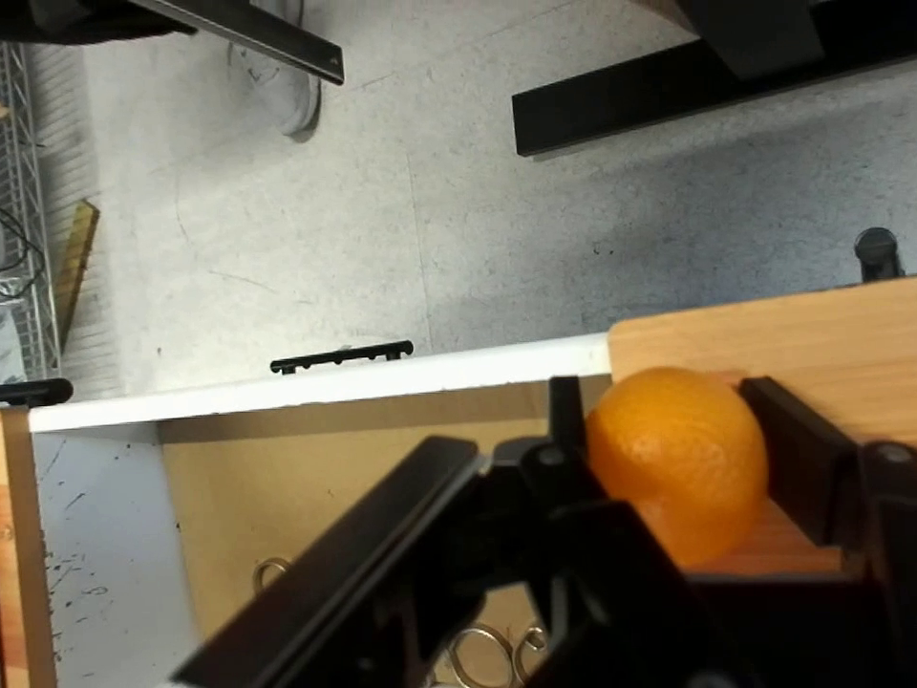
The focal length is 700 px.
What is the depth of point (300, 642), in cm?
8.2
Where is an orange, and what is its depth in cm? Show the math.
Pixel: (675, 438)
Edge pixels: (615, 385), (753, 525)
Span in the image = √((753 − 615)² + (525 − 385)²) = 197 px
Physical span ≈ 4.3 cm
Distance from the camera = focal length × physical span ÷ span in the image = 700 × 4.3 ÷ 197 = 15.3 cm
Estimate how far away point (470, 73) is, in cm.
84.2
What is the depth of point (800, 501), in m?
0.139
